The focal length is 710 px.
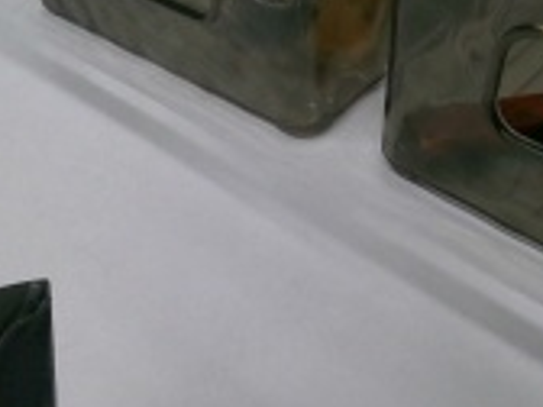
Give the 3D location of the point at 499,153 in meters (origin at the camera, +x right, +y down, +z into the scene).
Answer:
(0.057, -0.012, 0.182)

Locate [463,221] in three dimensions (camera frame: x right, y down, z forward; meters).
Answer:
(0.054, 0.005, 0.201)

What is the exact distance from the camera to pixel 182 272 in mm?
197

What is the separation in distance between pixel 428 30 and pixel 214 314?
0.089 metres

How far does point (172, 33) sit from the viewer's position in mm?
242

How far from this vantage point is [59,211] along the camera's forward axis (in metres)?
0.219

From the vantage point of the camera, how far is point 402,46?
0.602 feet

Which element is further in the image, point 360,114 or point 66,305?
point 360,114

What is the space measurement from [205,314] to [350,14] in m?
0.098

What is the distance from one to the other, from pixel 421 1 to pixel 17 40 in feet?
0.593

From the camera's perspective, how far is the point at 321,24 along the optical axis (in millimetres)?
204

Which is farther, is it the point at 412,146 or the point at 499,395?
the point at 412,146

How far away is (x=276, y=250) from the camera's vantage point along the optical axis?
20.0 centimetres

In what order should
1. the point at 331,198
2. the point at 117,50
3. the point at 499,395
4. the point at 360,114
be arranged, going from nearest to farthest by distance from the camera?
the point at 499,395 → the point at 331,198 → the point at 360,114 → the point at 117,50

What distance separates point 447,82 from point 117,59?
137 millimetres

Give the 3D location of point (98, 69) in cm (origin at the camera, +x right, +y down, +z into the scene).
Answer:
(-6.5, -5.0, 26.7)

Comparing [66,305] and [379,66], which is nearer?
[66,305]

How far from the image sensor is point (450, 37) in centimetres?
17.1

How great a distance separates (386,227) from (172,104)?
0.299ft

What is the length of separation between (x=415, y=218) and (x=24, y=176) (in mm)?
127

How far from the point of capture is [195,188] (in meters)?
0.219

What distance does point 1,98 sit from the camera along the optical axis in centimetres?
26.2

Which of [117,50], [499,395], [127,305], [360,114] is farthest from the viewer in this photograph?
[117,50]
